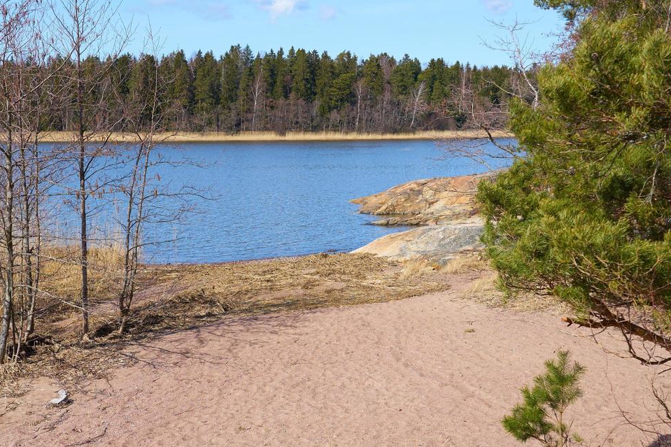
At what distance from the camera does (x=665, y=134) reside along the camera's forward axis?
341 cm

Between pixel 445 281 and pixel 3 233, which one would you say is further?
pixel 445 281

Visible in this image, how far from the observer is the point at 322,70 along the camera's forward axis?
73.2 meters

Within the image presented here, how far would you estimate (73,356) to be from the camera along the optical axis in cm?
843

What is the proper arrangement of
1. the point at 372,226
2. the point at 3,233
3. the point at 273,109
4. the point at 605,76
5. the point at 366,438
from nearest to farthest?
the point at 605,76
the point at 366,438
the point at 3,233
the point at 372,226
the point at 273,109

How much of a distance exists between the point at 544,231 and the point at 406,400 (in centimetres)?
428

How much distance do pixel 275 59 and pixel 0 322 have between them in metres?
67.4

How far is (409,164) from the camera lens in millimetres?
48168

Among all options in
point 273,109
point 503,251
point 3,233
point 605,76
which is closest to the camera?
point 605,76

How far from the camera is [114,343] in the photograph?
8.98 m

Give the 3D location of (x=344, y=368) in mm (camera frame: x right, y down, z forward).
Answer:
(101, 1643, 8399)

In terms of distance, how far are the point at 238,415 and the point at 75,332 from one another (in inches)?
140

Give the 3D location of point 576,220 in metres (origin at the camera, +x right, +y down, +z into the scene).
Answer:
(1.10, -0.01, 3.48)

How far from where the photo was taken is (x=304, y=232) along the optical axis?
22177mm

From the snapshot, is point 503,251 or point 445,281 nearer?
point 503,251

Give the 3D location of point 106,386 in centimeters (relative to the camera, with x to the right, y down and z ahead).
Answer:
(-241, 171, 765)

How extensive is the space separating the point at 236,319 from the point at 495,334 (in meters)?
3.47

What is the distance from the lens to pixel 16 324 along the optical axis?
29.0ft

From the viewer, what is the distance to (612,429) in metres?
6.74

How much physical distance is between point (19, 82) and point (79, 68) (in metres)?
1.00

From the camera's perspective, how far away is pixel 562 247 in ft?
11.3

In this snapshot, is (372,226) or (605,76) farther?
(372,226)

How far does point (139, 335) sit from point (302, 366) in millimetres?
2353
